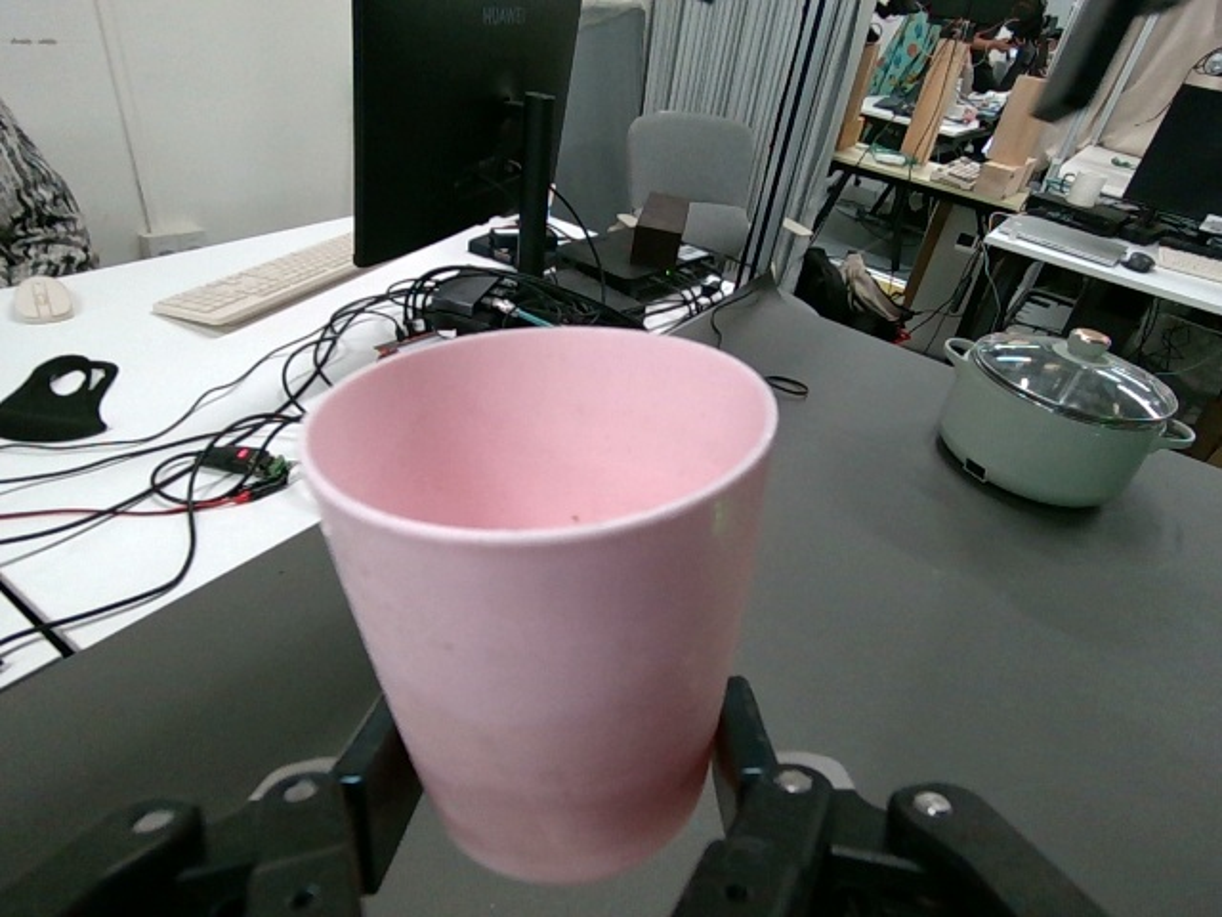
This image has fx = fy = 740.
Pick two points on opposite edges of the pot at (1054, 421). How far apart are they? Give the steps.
True span ≈ 21.2 cm
Opposite edges: (1067, 339), (1067, 505)
Apparent span = 505 - 339 = 166 px
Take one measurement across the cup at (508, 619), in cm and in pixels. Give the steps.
True span ≈ 9.7 cm
Opposite edges: (470, 855), (556, 329)
Apparent span = √((556 - 470)² + (855 - 329)²) = 533 px
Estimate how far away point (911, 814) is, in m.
0.106
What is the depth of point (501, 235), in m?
1.347
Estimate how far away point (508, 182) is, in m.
1.079
